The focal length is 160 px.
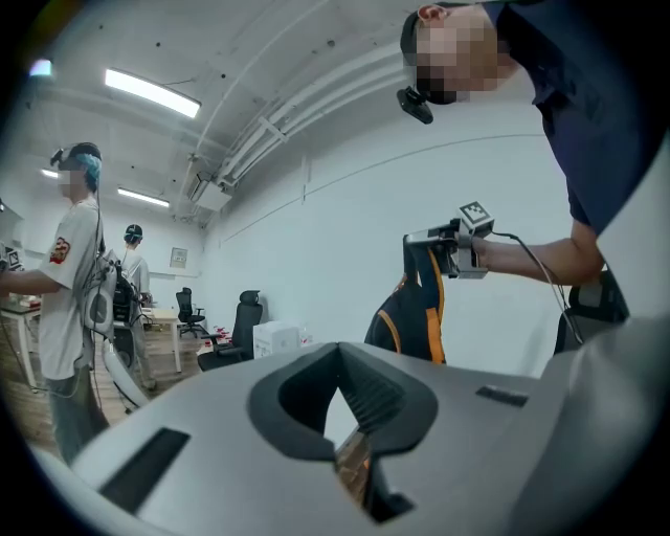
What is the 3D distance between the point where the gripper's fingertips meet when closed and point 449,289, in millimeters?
929

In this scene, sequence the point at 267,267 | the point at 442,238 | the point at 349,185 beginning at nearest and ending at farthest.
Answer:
the point at 442,238 < the point at 349,185 < the point at 267,267

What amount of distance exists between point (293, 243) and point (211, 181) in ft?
7.09

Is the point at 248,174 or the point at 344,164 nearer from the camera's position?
the point at 344,164

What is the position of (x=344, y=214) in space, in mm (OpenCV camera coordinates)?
(91, -428, 1247)

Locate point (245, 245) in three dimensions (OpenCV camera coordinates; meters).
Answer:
(-1.358, -0.326, 2.242)

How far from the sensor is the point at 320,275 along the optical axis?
1314 mm

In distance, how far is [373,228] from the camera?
109.2 cm

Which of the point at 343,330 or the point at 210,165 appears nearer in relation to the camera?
the point at 343,330

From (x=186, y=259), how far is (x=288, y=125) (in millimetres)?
4803

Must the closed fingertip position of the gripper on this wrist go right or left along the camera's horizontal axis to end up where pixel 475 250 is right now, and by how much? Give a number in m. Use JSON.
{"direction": "right", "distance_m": 0.274}

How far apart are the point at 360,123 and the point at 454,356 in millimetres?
2118

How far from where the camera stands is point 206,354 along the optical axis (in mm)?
1283

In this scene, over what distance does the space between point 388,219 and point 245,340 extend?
1.77 m

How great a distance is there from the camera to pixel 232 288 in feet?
7.73

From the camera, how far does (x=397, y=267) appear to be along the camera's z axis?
0.96 meters

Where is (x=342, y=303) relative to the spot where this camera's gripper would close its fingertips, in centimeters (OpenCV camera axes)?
(6.0, 21.9, 105.1)

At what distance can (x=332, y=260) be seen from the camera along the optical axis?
1.27 m

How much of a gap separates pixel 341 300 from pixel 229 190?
2930 mm

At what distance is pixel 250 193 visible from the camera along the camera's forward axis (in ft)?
8.01

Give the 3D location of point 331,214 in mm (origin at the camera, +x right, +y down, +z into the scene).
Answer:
(-21, -456, 1330)

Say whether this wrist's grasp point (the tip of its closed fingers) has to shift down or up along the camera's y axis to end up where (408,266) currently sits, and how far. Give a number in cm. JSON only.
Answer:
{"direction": "up", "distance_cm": 5.4}

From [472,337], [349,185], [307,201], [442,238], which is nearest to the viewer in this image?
[442,238]

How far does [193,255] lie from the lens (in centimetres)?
388.0

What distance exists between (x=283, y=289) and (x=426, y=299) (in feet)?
4.83

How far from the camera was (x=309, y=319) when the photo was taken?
1.32 metres

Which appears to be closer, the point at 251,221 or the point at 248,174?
the point at 251,221
